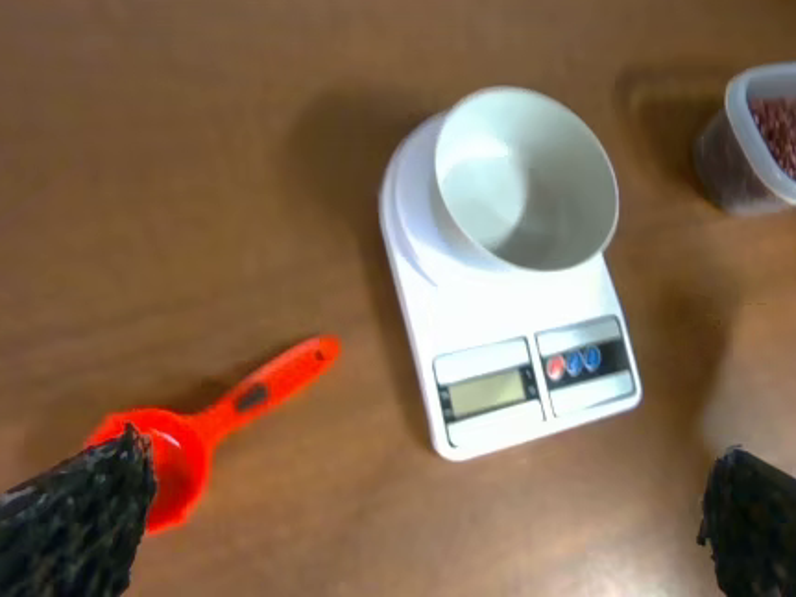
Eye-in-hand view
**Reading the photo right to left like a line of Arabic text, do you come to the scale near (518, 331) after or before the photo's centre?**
Before.

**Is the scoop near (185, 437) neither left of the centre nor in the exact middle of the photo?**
No.

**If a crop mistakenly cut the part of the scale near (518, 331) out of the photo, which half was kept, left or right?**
Left.

